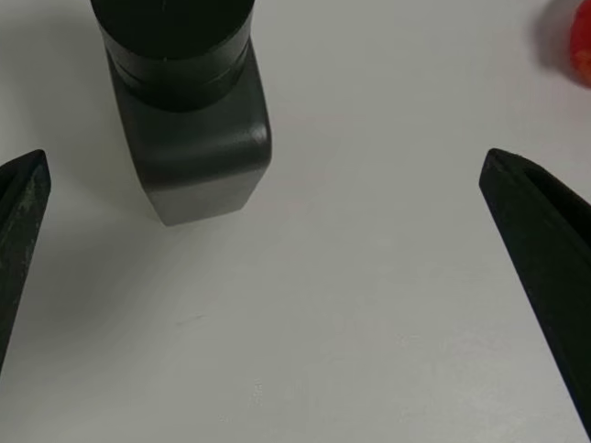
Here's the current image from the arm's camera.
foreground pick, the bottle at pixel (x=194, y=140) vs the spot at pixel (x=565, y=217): the spot at pixel (x=565, y=217)
